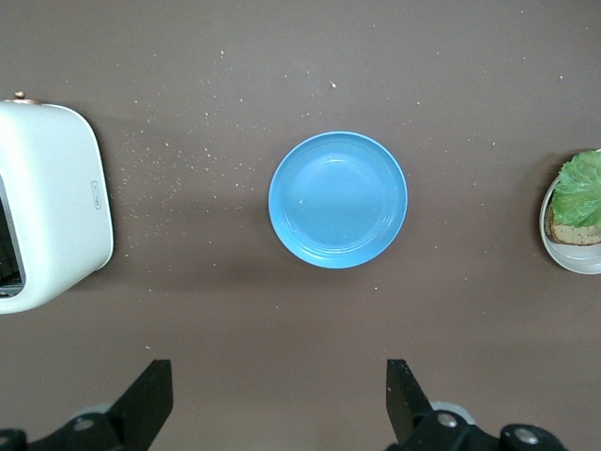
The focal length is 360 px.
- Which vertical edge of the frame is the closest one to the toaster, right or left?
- left
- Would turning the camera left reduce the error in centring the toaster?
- yes
